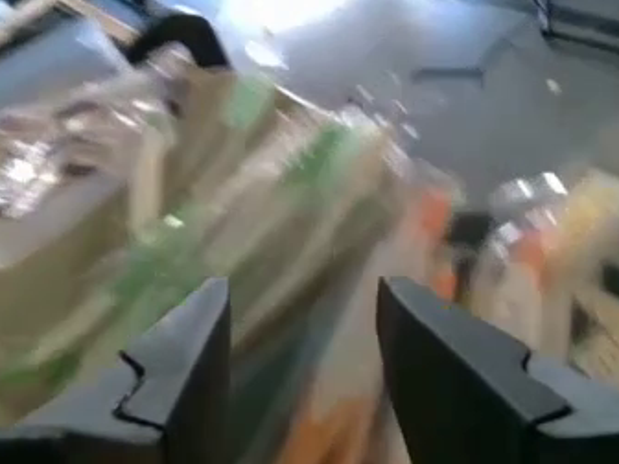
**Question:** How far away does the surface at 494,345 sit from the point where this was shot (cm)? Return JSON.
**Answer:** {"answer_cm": 8.0}

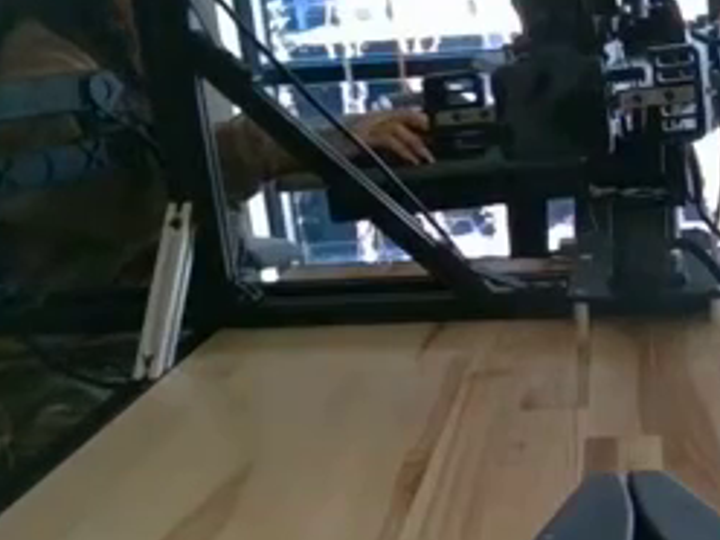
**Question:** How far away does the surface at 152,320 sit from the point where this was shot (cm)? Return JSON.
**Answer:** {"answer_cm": 75.3}

